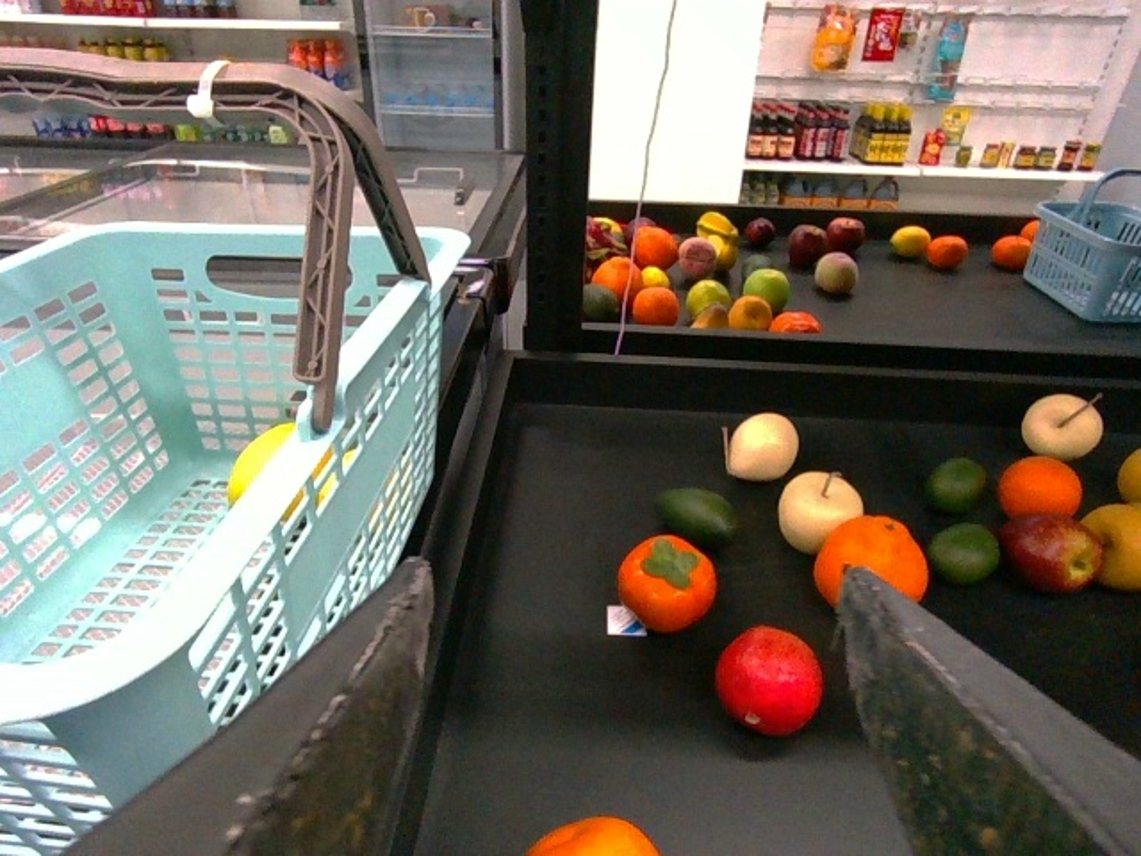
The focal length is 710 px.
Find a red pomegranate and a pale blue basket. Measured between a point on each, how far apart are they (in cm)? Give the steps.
Red pomegranate: pixel (767, 678), depth: about 53.9 cm
Pale blue basket: pixel (125, 537), depth: about 49.1 cm
Gap across the image: about 47.4 cm
Depth gap = 53.9 - 49.1 = 4.8 cm
Straight-line distance = sqrt(gap across the image^2 + depth gap^2) = sqrt(47.4^2 + 4.8^2) = 47.6 cm
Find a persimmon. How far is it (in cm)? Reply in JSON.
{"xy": [664, 582], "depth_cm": 62.4}
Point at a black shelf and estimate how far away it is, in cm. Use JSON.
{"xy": [537, 716], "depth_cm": 56.9}
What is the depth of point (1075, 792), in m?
0.063
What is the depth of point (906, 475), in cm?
86.9
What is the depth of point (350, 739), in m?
0.077
